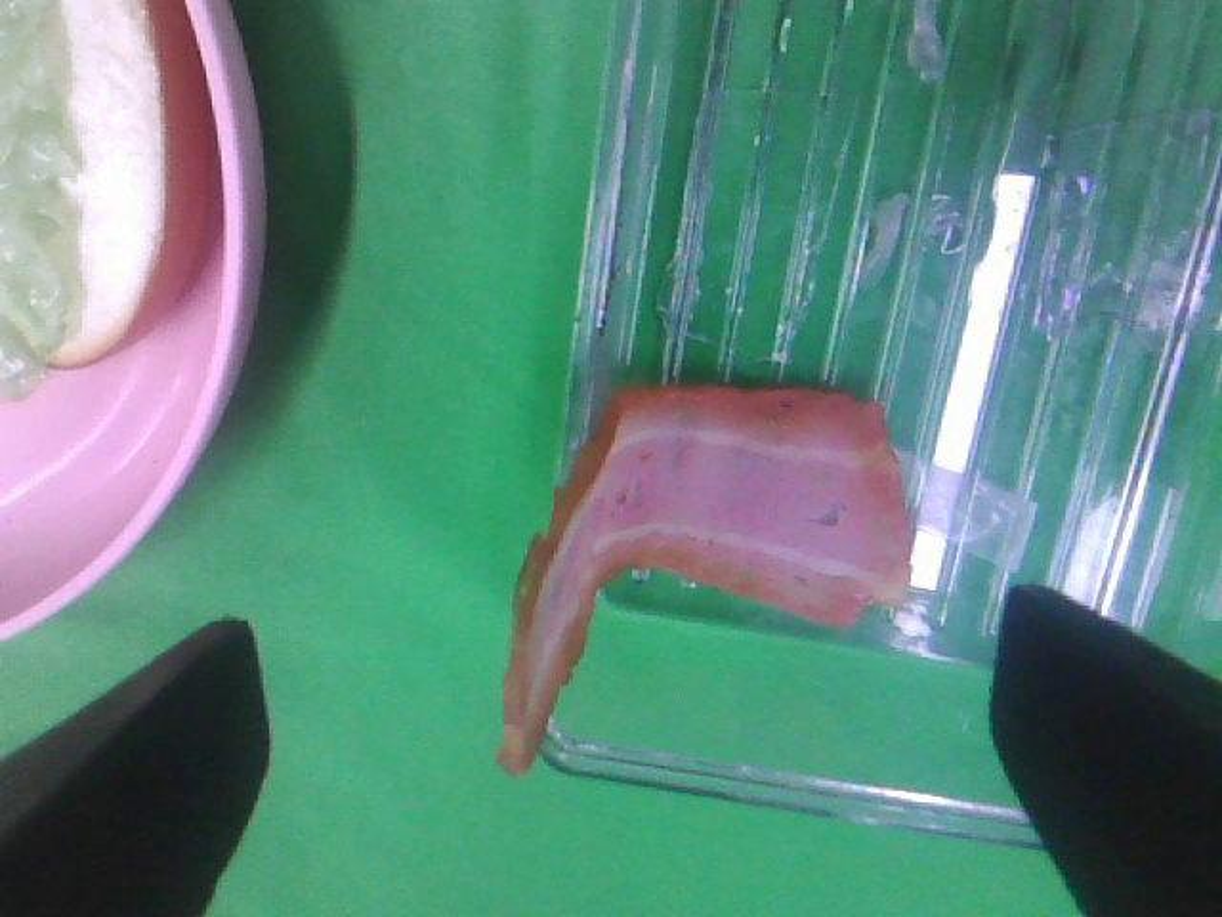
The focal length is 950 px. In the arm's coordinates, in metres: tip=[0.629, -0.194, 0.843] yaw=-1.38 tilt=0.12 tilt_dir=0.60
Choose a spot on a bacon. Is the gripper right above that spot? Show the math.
Bacon: at (760, 495)
Spot straight below the gripper: (621, 488)
Offset right in the picture ≈ 0.029 m
Offset up in the picture ≈ -0.004 m
Picture right, in the arm's axes = (cos(yaw), sin(yaw)) = (cos(-1.38), sin(-1.38)) = (0.190, -0.982)
Picture up, in the arm's axes = (-sin(yaw), cos(yaw)) = (0.982, 0.190)
Move = offset right · picture right + offset up · picture up = 0.029 · (0.190, -0.982) + (-0.004) · (0.982, 0.190) = (0.002, -0.029) m
New position = tip + move = (0.629, -0.194) + (0.002, -0.029) = (0.631, -0.223) m
Length of the move = √(0.002² + (-0.029)²) = 0.029 m
Lined up (within 0.02 m)? 0.029 ≥ 0.02, so no
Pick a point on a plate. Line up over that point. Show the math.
Plate: at (104, 444)
Spot straight below the gripper: (621, 488)
Offset right in the picture ≈ -0.110 m
Offset up in the picture ≈ 0.004 m
Picture right, in the arm's axes = (cos(yaw), sin(yaw)) = (cos(-1.38), sin(-1.38)) = (0.190, -0.982)
Picture up, in the arm's axes = (-sin(yaw), cos(yaw)) = (0.982, 0.190)
Move = offset right · picture right + offset up · picture up = -0.110 · (0.190, -0.982) + 0.004 · (0.982, 0.190) = (-0.017, 0.109) m
New position = tip + move = (0.629, -0.194) + (-0.017, 0.109) = (0.612, -0.085) m
Length of the move = √((-0.017)² + 0.109²) = 0.110 m
Lined up before the move (within 0.02 m)? 0.110 ≥ 0.02, so no
